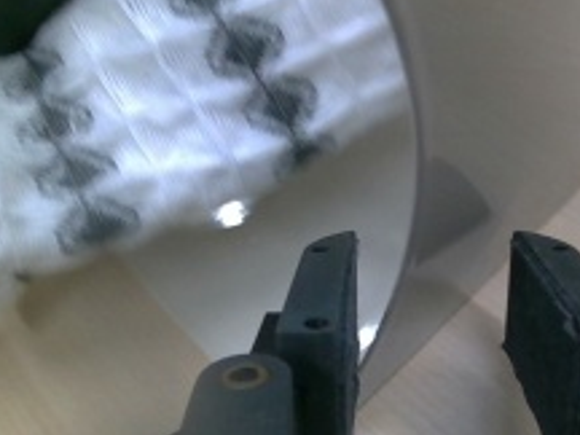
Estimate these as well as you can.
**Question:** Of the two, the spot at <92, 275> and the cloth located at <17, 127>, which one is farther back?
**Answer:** the spot at <92, 275>

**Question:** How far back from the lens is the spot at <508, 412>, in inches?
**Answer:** 4.1 inches

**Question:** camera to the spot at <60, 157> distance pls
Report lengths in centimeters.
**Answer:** 9.6 centimeters

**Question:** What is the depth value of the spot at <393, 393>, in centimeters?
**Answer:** 10.9 centimeters

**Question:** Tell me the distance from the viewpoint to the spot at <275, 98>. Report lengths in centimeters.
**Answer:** 9.5 centimeters

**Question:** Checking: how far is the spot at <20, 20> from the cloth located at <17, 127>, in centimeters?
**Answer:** 1.7 centimeters

